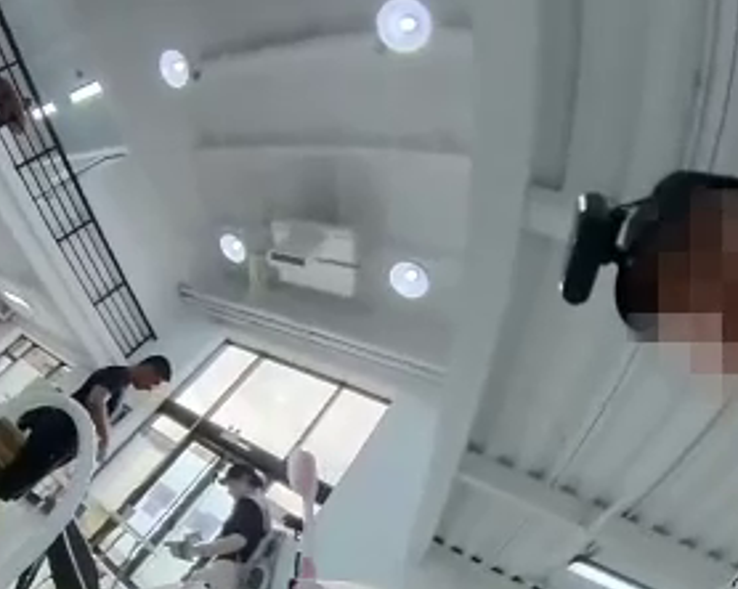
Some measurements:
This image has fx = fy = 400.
> Work out how far the spot at 195,205 is from the camera's viewpoint. [meters] Use a full sentence.
The distance between the lens and the spot at 195,205 is 7.23 m.
> So how far away from us is the spot at 404,364 in this picture, in meters? Use a full sentence.
Measured from the camera, the spot at 404,364 is 5.71 m away.
> Need depth of the spot at 179,115 from the camera. [meters] Use a full sentence.
The distance from the camera to the spot at 179,115 is 6.44 m.
